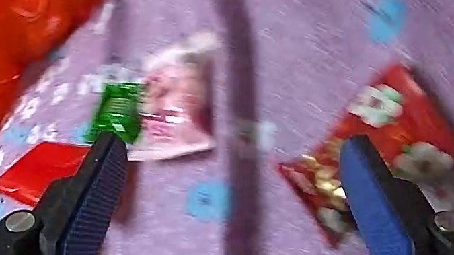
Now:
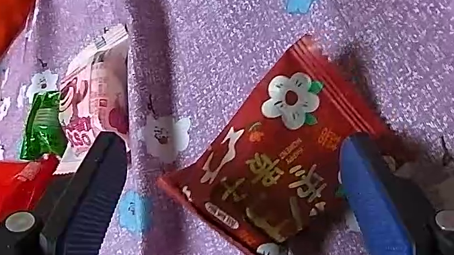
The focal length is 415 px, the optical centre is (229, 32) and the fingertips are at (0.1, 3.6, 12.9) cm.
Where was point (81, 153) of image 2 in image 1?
[159, 143]
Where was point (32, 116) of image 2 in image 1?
[103, 103]
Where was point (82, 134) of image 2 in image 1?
[162, 126]
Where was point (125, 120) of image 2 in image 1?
[210, 117]
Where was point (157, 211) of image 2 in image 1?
[237, 201]
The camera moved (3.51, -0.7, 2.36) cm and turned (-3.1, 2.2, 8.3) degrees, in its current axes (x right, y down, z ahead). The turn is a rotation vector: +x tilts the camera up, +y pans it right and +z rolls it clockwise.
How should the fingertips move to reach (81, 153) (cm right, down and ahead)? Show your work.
Match in image 1: (159, 143)
Lens distortion: too large to triangulate
Depth ≈ 19.2 cm
Right of the camera ≈ -7.4 cm
Down from the camera ≈ 6.0 cm
Offset = (right, down, depth) - fingertips = (-7.4, 6.0, 19.2) - (0.1, 3.6, 12.9) = (-7.5, 2.4, 6.3) cm
Is that point where the fingertips would close? no
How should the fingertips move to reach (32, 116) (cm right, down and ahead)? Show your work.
Match in image 1: (103, 103)
Lens distortion: too large to triangulate
Depth ≈ 22.5 cm
Right of the camera ≈ -11.8 cm
Down from the camera ≈ 5.0 cm
Offset = (right, down, depth) - fingertips = (-11.8, 5.0, 22.5) - (0.1, 3.6, 12.9) = (-11.9, 1.4, 9.6) cm
Is that point where the fingertips would close? no
